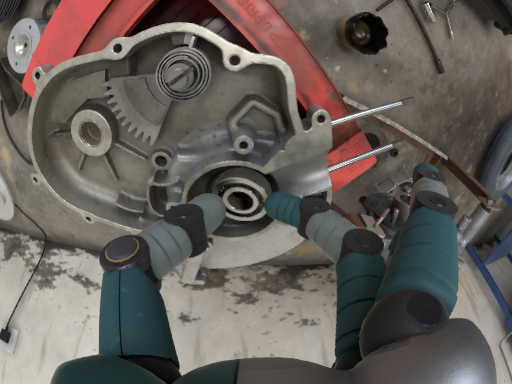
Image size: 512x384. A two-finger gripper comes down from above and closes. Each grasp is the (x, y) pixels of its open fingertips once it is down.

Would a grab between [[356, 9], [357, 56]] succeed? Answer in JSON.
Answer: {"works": true}

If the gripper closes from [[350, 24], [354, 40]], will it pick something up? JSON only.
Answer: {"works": false, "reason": "too_narrow"}

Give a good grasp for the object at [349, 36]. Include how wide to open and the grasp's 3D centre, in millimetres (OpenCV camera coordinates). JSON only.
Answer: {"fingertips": [[349, 10], [352, 54]], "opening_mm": 90, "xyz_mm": [181, -302, 328]}

